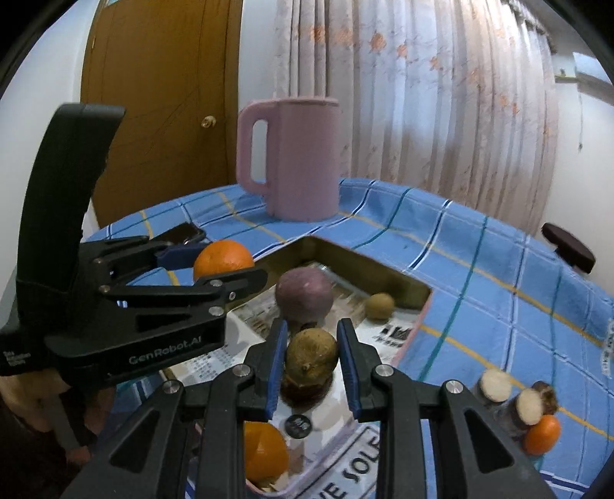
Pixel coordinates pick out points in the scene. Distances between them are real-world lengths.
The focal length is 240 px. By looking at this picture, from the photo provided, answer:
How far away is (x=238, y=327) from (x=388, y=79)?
45.45 inches

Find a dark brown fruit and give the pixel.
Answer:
[305, 388]

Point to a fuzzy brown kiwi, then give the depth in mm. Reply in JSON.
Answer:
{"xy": [312, 355], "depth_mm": 99}

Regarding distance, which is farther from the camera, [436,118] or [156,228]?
[436,118]

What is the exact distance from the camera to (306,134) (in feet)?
1.074

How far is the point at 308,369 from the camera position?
3.81 inches

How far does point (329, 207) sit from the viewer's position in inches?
16.06

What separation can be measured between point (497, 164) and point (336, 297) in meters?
1.655

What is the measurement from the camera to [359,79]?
30.93 inches

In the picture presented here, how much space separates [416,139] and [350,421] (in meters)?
1.242

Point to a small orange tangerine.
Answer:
(541, 434)

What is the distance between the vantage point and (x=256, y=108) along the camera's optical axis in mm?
294

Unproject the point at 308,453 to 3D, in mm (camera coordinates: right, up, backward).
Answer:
(-1, -119, -113)

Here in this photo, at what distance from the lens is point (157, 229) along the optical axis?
34.6cm

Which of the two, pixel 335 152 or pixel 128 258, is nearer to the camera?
pixel 128 258

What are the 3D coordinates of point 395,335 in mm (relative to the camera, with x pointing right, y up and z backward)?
(74, -62, -190)

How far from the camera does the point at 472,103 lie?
2.697 ft

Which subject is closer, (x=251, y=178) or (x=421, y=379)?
(x=421, y=379)

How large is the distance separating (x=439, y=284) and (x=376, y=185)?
0.251m

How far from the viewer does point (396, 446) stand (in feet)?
0.137
